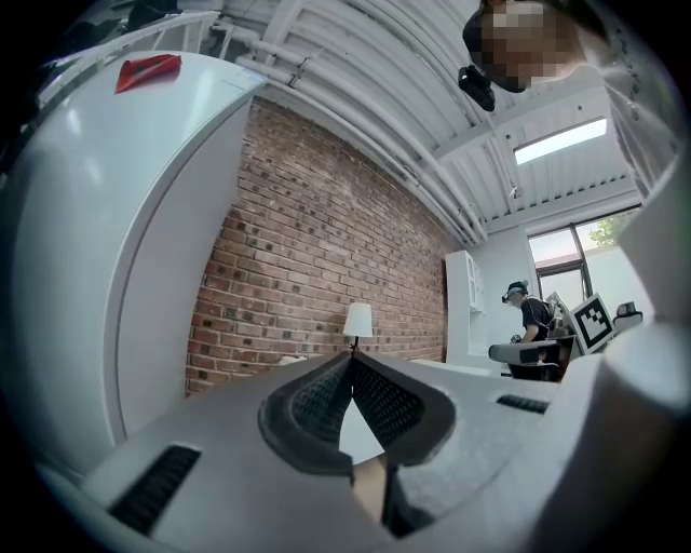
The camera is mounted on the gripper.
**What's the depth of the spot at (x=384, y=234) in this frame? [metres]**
Roughly 1.287 m.

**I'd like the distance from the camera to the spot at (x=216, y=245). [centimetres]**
It's 61.3 cm away.

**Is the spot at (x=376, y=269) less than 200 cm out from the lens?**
Yes.

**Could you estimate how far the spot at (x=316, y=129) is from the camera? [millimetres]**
Somewhere near 1066 mm.

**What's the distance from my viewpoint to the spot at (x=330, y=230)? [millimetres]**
About 988 mm from the camera.

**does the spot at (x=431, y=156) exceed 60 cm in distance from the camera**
Yes.

